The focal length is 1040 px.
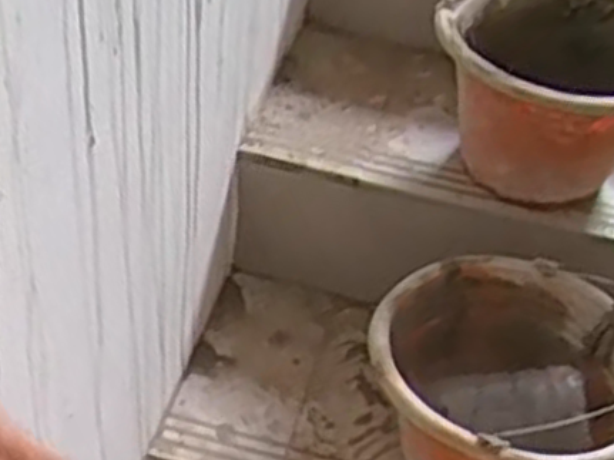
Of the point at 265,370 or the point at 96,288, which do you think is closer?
the point at 96,288

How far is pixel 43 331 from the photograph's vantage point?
661 mm

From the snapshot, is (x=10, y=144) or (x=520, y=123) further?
(x=520, y=123)

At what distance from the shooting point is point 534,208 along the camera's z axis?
1.04 meters

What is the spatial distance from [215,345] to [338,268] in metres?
0.16

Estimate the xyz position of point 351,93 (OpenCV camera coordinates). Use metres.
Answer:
(0.050, -0.155, 1.198)

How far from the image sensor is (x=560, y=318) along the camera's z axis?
99.0 centimetres

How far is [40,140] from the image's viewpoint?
0.59m

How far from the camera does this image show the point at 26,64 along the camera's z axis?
0.55 m

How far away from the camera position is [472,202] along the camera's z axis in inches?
41.59

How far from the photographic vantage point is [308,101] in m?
1.15

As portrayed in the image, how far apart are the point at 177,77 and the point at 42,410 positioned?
0.924 ft

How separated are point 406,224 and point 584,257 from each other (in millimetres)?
183

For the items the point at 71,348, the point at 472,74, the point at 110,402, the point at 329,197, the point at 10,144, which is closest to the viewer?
the point at 10,144

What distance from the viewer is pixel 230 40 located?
0.94 metres

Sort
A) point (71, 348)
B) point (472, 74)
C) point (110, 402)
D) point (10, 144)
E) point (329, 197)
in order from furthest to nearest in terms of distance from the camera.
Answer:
point (329, 197) → point (472, 74) → point (110, 402) → point (71, 348) → point (10, 144)

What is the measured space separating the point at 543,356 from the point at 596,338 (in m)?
0.06

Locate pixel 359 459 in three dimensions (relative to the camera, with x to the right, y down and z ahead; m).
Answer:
(0.052, 0.227, 1.021)

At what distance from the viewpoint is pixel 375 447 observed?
103.1 centimetres

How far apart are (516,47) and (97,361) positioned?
0.64 metres

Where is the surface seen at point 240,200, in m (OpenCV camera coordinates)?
(-0.071, -0.032, 1.114)

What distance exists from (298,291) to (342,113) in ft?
0.66
